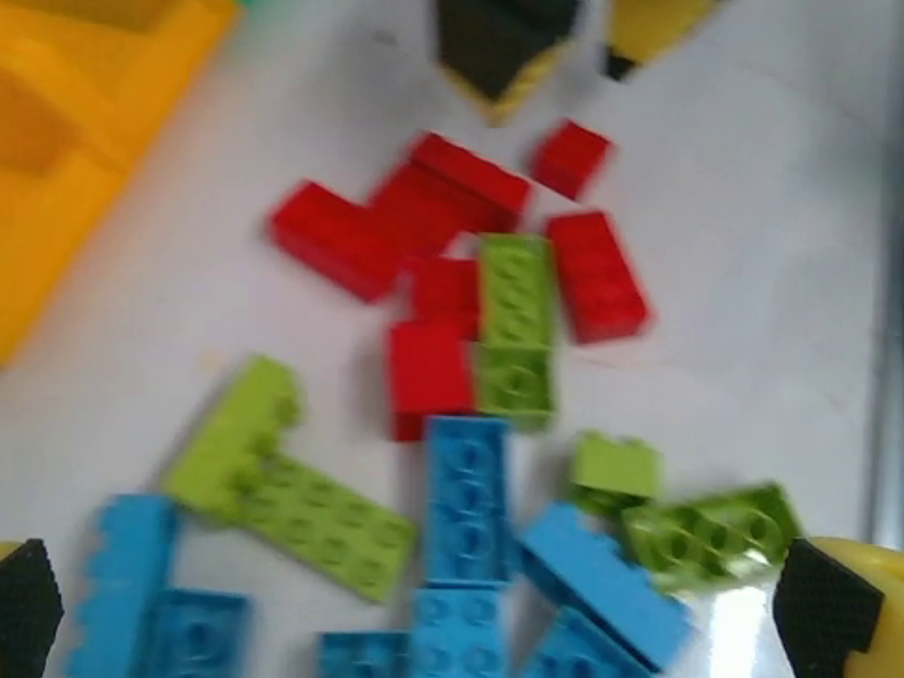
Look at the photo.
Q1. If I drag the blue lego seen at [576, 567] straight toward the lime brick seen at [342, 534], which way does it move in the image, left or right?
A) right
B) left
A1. B

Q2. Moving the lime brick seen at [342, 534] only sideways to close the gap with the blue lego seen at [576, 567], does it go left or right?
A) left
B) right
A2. B

